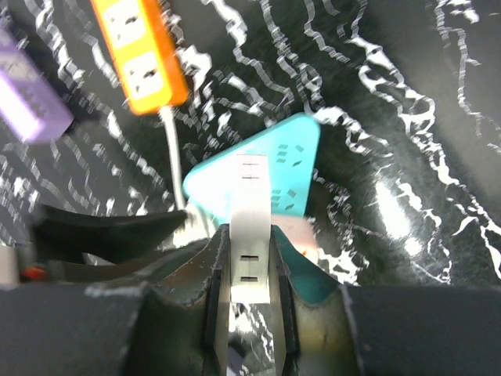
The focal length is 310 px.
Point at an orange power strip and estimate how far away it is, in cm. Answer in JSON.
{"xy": [142, 47], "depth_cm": 28.2}
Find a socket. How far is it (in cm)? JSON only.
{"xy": [124, 23], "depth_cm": 28.1}
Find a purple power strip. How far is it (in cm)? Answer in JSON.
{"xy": [34, 111], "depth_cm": 32.5}
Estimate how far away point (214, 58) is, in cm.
29.8
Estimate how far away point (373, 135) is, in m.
0.28
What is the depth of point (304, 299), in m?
0.04
